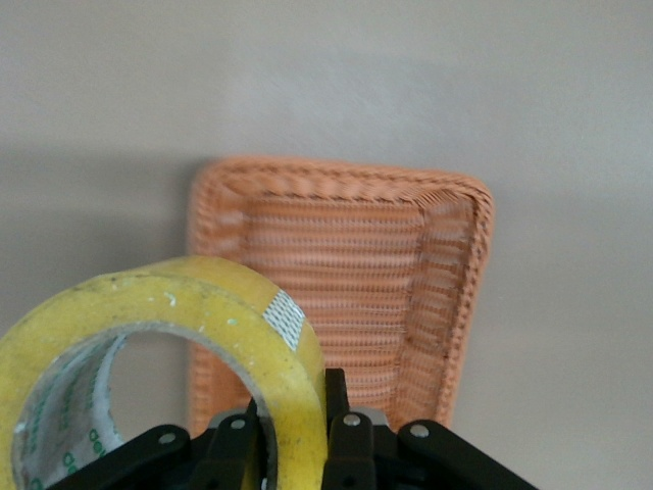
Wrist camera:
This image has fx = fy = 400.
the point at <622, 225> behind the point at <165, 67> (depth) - 0.123 m
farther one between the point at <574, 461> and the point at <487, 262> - the point at <574, 461>
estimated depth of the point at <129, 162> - 0.315 m
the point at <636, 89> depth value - 0.384 m
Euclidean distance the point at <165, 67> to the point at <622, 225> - 0.477 m
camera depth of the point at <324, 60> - 0.324 m
